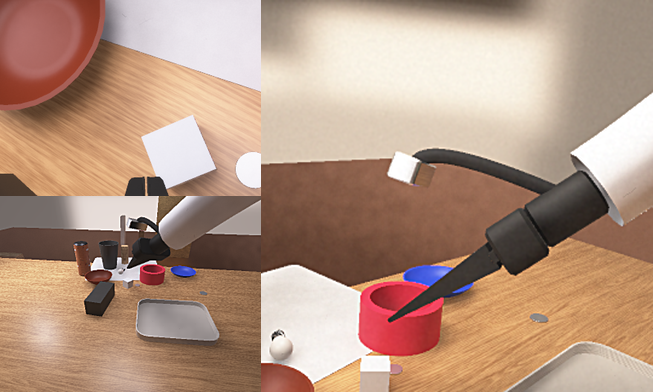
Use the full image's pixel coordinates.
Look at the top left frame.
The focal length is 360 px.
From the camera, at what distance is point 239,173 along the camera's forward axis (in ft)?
0.621

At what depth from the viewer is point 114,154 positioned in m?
0.211

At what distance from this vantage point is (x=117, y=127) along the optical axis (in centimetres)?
21.4

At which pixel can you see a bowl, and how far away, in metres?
(21,23), 0.239 metres

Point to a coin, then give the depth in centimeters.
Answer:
[253,170], 18.8 centimeters

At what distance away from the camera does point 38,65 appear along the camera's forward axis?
0.230 m

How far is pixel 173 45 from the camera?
214 mm

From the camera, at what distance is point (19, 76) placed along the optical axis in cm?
23.1

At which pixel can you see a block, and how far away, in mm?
(179, 153), 174 mm

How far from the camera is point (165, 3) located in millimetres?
221
